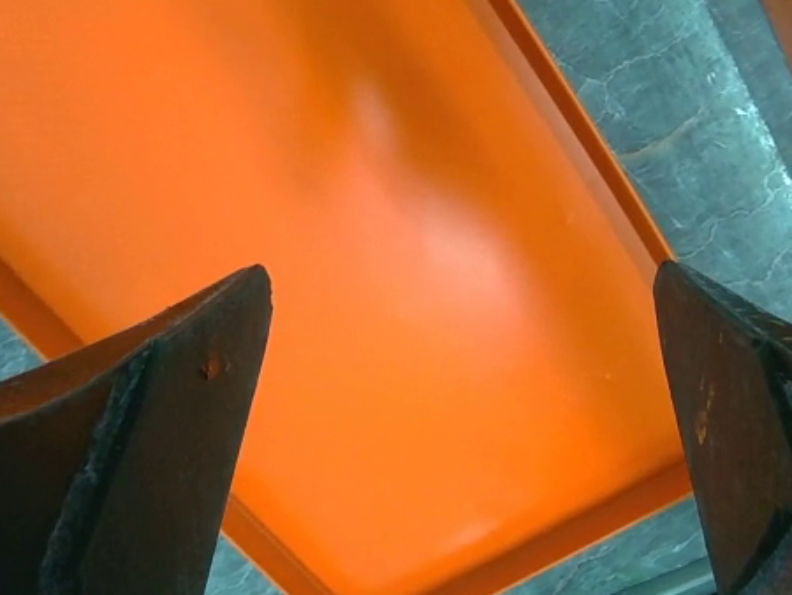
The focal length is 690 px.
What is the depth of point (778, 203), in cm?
24.1
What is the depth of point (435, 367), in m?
0.259
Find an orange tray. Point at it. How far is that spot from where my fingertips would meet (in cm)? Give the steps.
Where the fingertips would meet: at (462, 281), depth ≈ 14.9 cm
Orange tray: at (210, 41), depth ≈ 21.8 cm
Ahead = object depth − fingertip depth = 21.8 − 14.9 = 6.9 cm
Right of the fingertips ≈ -8.1 cm
Down from the fingertips ≈ -6.7 cm
Distance = √(ahead² + right² + down²) = √(6.9² + (-8.1)² + (-6.7)²) = 12.6 cm
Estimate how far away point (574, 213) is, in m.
0.240
